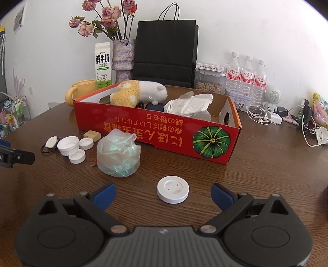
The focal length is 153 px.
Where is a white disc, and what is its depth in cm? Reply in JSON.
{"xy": [173, 189], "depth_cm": 18.3}
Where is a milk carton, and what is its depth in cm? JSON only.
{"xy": [103, 63], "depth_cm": 55.7}
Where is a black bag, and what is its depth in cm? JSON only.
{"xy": [165, 51], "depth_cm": 51.0}
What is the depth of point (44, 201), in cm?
6.4
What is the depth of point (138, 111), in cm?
23.6
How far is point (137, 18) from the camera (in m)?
0.532
